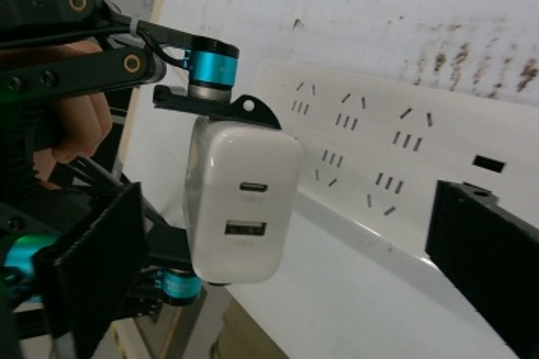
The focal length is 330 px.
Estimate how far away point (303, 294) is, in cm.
25.7
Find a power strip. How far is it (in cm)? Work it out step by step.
Pixel: (392, 135)
Opposite edges: (393, 243), (422, 88)
Size in pixels = sqrt((422 - 393)**2 + (243 - 88)**2) = 158 px
Physical size ~ 8.6 cm
Distance from the camera = focal length * physical size / size in pixels = 330 * 8.6 / 158 = 18.0 cm
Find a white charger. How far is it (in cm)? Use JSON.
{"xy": [243, 165], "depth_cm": 7.7}
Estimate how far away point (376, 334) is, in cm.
21.2
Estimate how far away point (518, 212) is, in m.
0.142
